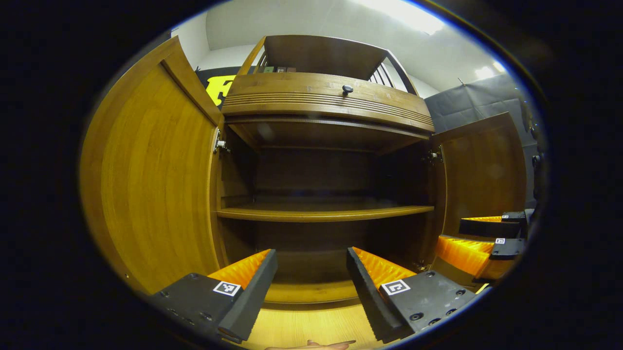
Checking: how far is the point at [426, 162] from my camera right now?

36.7 centimeters.

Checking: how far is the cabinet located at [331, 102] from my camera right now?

30.7 centimeters.

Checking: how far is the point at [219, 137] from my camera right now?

26.6 centimeters.

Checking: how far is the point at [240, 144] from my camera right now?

41.0 centimeters.

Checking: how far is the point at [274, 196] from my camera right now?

64.5 centimeters.

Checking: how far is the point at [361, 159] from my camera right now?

66.4 centimeters.

